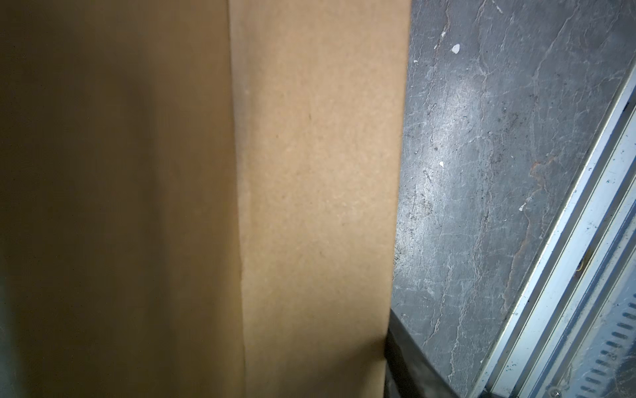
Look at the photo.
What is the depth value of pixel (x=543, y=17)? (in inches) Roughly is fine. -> Around 8 in.
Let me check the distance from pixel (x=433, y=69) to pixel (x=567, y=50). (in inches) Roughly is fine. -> Around 5 in.
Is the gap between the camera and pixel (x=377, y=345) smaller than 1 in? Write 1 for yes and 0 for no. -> 0
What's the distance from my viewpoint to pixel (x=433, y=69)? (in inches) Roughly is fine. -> Around 8 in.
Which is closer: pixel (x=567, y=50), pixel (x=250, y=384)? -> Pixel (x=250, y=384).
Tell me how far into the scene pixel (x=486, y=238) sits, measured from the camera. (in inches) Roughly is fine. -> Around 9 in.
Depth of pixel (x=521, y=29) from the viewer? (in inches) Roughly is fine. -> Around 8 in.
